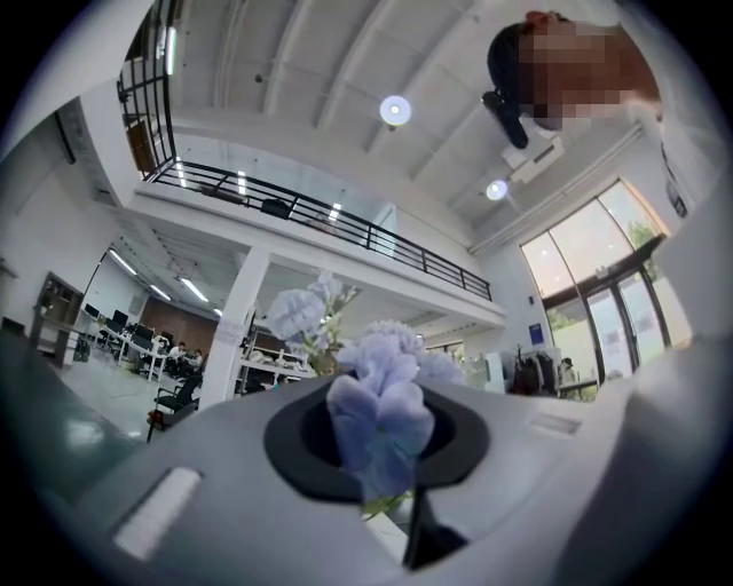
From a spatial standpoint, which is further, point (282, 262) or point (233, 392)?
point (282, 262)

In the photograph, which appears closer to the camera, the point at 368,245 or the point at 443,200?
the point at 368,245

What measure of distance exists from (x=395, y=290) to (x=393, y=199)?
2735 millimetres

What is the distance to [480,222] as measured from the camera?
17.576ft

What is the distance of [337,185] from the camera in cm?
511.5

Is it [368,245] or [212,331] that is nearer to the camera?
[368,245]

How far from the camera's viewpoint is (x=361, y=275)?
2.370 meters

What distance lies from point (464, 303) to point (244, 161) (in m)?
7.481

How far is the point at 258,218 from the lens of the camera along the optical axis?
1856 mm

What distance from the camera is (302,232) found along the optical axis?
6.824ft

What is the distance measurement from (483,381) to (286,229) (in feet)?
17.317

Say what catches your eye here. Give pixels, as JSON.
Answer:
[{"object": "balcony rail", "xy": [343, 223]}, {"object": "lilac flowers", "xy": [384, 418]}]

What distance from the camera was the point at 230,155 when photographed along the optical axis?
12.622 ft

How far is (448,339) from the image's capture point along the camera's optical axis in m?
5.340

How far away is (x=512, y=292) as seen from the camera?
3.952m

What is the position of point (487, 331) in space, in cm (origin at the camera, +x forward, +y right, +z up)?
(426.1, 336.3, -127.9)

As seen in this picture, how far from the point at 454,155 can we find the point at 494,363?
5.547m

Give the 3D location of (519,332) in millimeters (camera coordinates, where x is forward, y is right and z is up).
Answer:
(3473, 3804, -1168)
